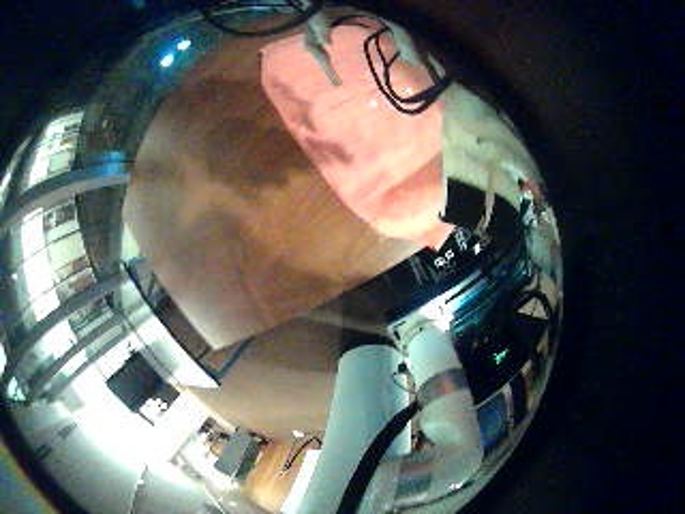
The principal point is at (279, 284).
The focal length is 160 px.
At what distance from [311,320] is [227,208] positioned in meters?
1.100

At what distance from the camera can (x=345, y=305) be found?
1054 millimetres

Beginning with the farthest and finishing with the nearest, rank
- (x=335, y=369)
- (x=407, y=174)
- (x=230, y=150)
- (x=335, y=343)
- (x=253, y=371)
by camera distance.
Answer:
1. (x=253, y=371)
2. (x=335, y=369)
3. (x=335, y=343)
4. (x=230, y=150)
5. (x=407, y=174)

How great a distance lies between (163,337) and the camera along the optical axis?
27.37 inches

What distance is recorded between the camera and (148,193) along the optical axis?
1.019 ft

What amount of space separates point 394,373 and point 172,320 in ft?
9.783

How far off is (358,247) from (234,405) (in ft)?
14.152

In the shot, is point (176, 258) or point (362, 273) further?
point (176, 258)

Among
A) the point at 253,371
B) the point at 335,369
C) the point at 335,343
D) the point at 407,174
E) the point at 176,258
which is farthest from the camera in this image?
the point at 253,371

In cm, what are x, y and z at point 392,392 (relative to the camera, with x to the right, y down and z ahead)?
(62.9, 59.6, 65.1)

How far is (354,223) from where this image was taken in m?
0.198

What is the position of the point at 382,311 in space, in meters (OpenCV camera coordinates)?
(0.702, 0.180, 0.964)

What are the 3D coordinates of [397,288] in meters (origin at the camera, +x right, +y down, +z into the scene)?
(0.712, 0.018, 0.827)

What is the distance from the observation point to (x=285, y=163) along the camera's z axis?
19.3 centimetres

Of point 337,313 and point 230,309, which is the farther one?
point 337,313

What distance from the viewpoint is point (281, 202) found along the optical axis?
0.221 meters

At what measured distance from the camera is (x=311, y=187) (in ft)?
0.646

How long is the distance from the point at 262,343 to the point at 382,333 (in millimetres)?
1117

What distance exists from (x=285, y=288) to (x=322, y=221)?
0.128m

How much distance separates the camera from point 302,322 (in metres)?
1.259

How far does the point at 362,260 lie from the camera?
8.42 inches

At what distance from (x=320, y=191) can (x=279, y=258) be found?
0.392 feet

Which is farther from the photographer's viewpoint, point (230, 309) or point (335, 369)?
point (335, 369)
